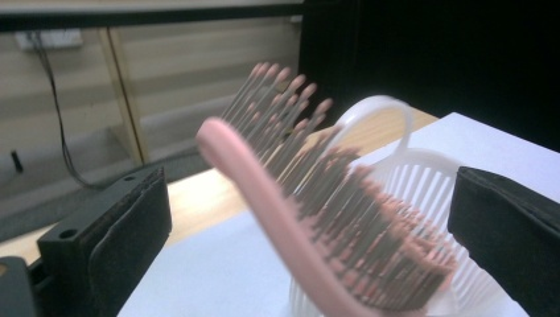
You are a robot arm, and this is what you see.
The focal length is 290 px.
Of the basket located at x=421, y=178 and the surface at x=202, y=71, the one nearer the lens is the basket located at x=421, y=178.
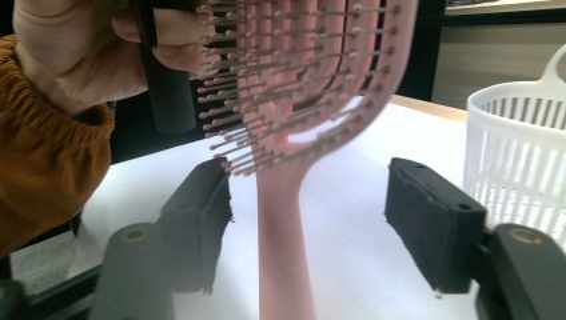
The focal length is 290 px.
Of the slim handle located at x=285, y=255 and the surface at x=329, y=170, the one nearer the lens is the slim handle located at x=285, y=255.
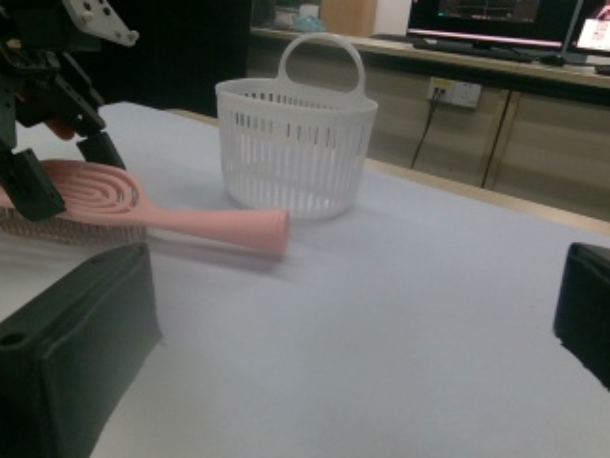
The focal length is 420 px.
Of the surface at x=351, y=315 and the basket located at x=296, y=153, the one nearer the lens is the surface at x=351, y=315.
